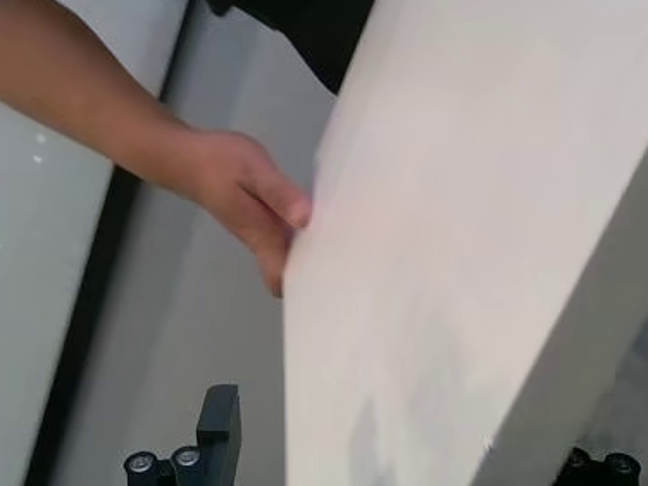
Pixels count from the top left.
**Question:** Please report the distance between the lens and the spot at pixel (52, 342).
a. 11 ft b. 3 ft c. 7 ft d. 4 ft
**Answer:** d. 4 ft

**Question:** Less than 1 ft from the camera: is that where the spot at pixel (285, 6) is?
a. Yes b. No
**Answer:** b. No

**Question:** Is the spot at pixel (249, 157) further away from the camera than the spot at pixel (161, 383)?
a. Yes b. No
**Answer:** b. No

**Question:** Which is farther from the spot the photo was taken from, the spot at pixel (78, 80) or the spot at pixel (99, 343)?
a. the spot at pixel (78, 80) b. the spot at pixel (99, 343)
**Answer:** b. the spot at pixel (99, 343)

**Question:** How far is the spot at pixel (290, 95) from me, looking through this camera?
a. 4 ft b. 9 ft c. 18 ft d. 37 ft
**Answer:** a. 4 ft

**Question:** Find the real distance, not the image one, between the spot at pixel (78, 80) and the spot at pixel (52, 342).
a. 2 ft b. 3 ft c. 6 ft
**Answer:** b. 3 ft

